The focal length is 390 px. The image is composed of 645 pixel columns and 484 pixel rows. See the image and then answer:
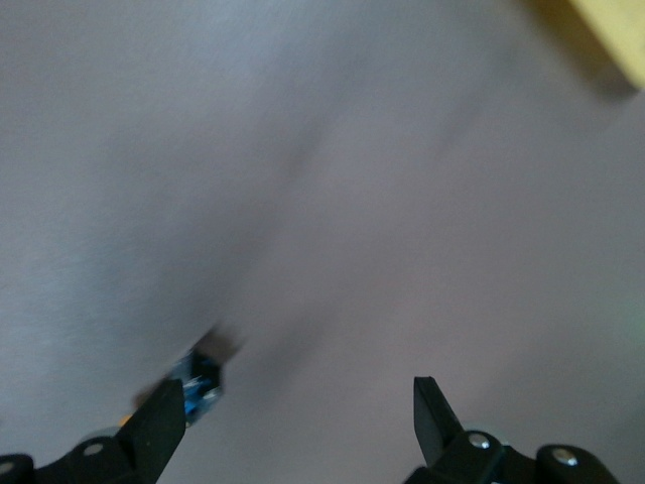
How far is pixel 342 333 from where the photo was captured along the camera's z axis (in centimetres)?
31.7

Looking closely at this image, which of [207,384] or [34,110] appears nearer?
[34,110]

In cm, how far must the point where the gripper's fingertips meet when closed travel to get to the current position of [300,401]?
18.7

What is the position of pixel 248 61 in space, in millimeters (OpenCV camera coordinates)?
(-46, -109, 231)

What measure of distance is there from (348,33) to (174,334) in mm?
236

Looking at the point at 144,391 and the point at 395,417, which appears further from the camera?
the point at 395,417

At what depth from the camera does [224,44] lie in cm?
22.5

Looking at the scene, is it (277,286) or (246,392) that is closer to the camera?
(277,286)

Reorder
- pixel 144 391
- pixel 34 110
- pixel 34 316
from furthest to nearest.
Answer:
pixel 144 391 > pixel 34 316 > pixel 34 110

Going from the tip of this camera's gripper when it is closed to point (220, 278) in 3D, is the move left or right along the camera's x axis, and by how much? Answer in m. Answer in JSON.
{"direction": "left", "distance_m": 0.064}

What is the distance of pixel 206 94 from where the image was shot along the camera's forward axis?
0.764 feet

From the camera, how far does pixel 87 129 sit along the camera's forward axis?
0.742 feet

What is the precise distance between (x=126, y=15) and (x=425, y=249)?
247 mm

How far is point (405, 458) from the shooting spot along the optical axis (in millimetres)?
390

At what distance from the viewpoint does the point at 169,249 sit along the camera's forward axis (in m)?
0.263

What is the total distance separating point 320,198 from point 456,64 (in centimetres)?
12.7

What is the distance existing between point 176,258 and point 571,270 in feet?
1.093

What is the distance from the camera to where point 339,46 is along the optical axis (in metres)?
0.239

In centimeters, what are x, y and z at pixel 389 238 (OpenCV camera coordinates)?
(4.9, -0.4, 29.5)

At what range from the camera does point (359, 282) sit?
30.3 cm

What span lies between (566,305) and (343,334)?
0.216m

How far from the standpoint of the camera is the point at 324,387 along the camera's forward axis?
33.4cm

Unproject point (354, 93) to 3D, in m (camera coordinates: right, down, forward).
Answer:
(0.019, -0.097, 0.251)

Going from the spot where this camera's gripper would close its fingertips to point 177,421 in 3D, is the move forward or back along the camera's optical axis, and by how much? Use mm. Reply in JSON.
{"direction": "back", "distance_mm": 21}

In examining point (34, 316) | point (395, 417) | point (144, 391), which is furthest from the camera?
point (395, 417)

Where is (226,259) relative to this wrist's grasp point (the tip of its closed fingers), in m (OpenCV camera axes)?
(-0.058, -0.049, 0.110)

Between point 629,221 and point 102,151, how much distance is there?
41.8 cm
